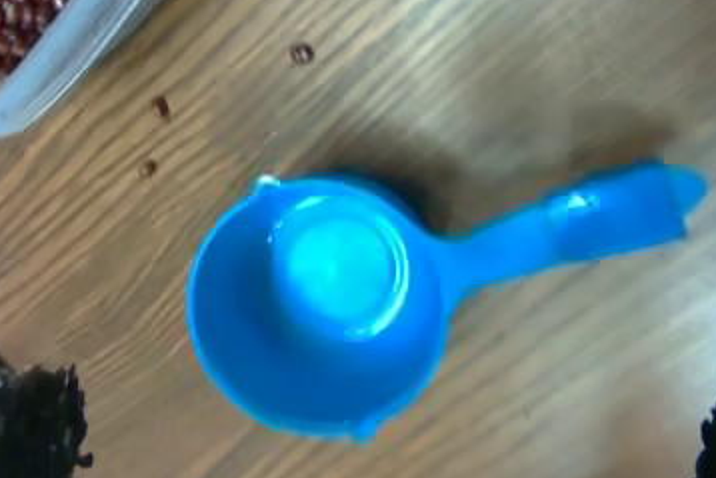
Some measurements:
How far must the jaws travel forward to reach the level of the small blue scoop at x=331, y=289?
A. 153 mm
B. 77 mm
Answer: A. 153 mm
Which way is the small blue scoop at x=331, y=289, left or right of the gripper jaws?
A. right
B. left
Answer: B. left
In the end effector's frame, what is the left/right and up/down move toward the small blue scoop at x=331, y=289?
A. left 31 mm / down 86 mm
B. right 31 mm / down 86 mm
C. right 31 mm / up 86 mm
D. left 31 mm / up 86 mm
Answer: A. left 31 mm / down 86 mm
